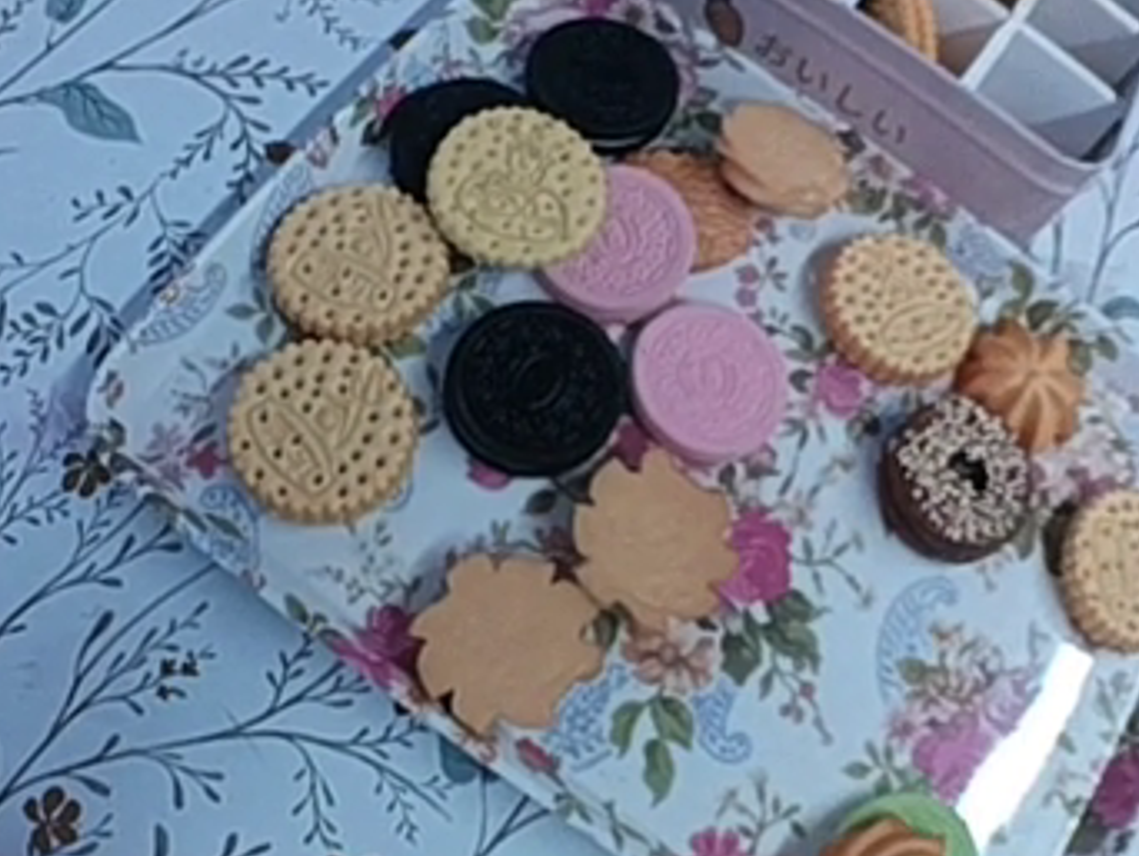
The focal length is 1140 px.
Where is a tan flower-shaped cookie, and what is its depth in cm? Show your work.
Location: (647, 531)
Edge pixels: (586, 496), (717, 581)
Apparent size = sqrt((717 - 586)^2 + (581 - 496)^2) = 156 px
True size ≈ 3.9 cm
Depth = focal length * true size / apparent size = 1140 * 3.9 / 156 = 28.5 cm
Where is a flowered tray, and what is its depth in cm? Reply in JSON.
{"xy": [860, 667], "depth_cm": 28.8}
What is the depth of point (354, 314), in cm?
28.7
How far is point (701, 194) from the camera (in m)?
0.315
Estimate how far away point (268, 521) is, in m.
0.282
